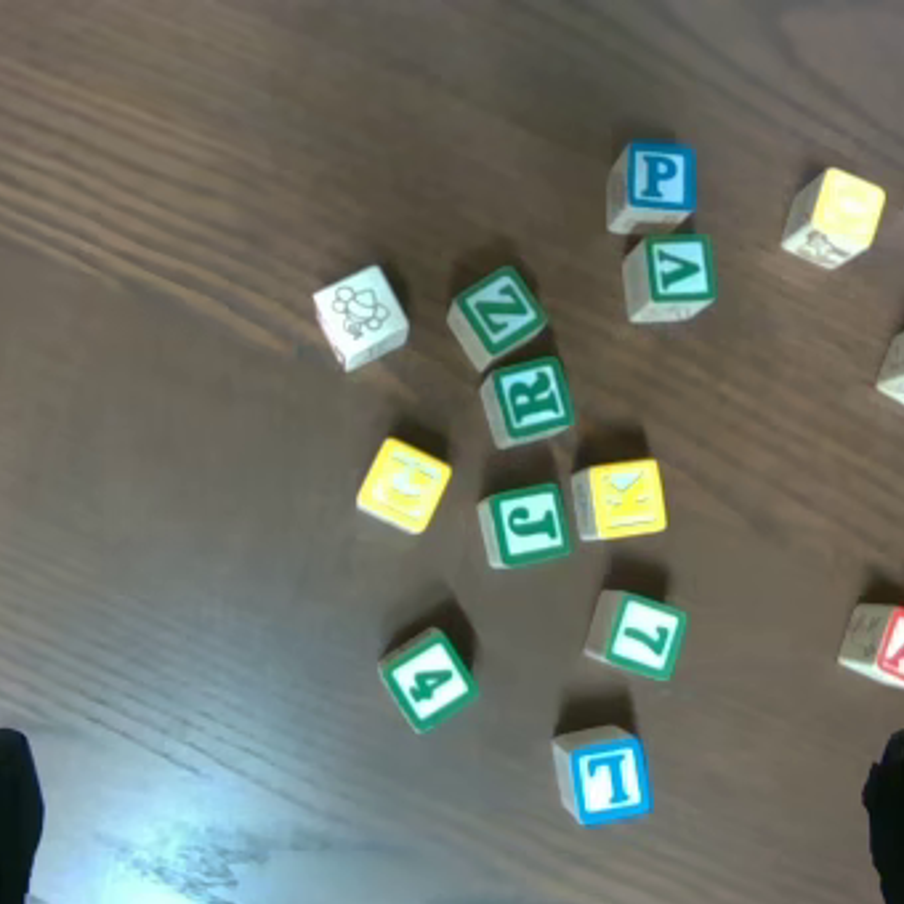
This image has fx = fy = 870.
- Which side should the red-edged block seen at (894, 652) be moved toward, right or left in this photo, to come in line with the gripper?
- Left.
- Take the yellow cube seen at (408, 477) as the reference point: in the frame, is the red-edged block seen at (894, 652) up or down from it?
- Down.
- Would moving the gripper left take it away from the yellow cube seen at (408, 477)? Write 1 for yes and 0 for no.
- 0
